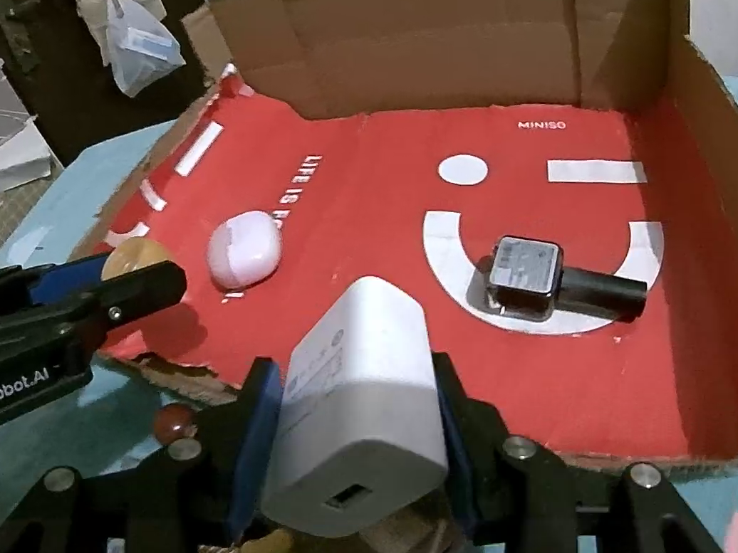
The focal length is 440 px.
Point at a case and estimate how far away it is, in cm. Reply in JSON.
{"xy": [243, 248], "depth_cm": 24.5}
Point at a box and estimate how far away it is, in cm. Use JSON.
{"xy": [724, 252], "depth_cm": 14.9}
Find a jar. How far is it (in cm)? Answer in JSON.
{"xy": [134, 255], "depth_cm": 17.6}
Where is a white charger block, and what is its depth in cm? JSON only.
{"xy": [358, 416], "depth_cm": 8.1}
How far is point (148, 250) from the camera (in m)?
0.177
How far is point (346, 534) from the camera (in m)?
0.097
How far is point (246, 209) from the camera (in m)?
0.309
